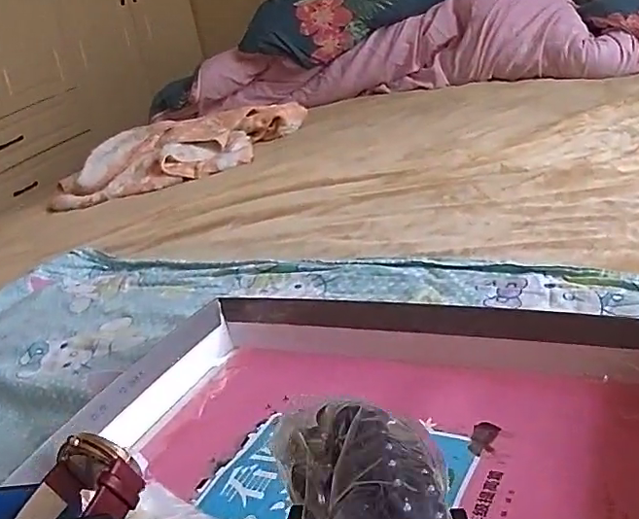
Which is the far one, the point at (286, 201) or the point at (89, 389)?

the point at (286, 201)

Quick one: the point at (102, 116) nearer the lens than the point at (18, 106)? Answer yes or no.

no

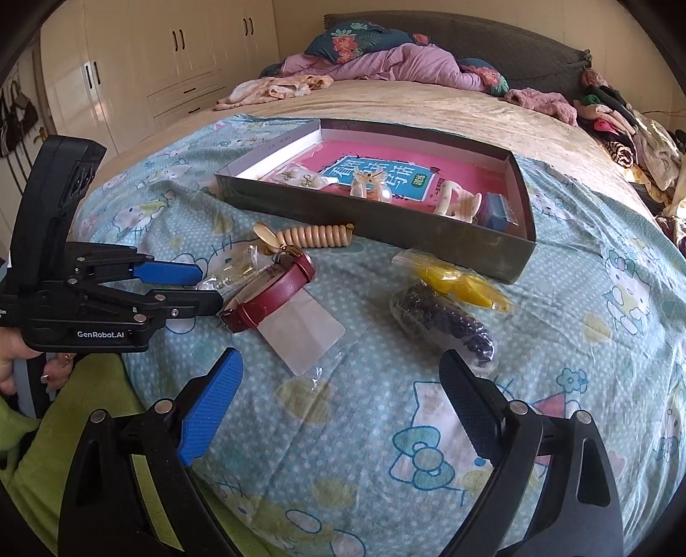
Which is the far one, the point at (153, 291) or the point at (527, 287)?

the point at (527, 287)

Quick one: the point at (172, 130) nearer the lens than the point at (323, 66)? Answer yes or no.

yes

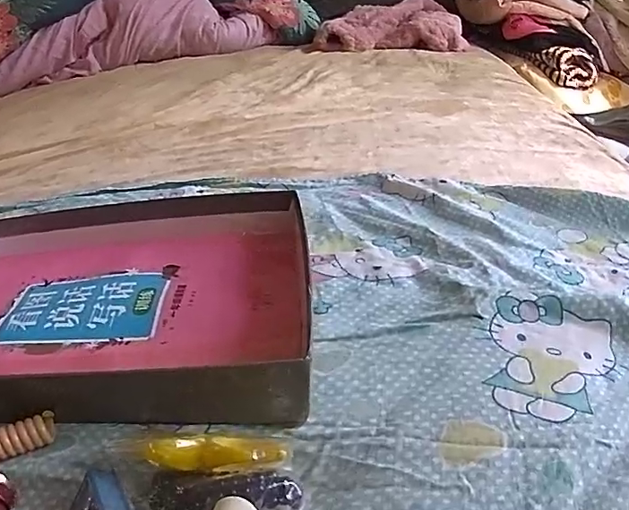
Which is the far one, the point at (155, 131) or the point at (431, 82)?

the point at (431, 82)

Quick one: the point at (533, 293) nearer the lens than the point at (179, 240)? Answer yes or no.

yes

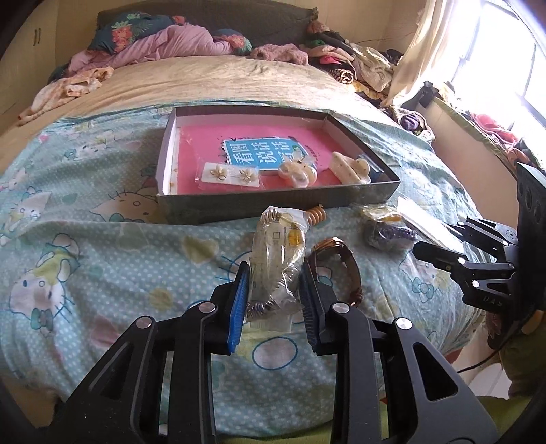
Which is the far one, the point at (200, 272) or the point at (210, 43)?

the point at (210, 43)

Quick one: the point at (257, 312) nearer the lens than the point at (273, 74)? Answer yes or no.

yes

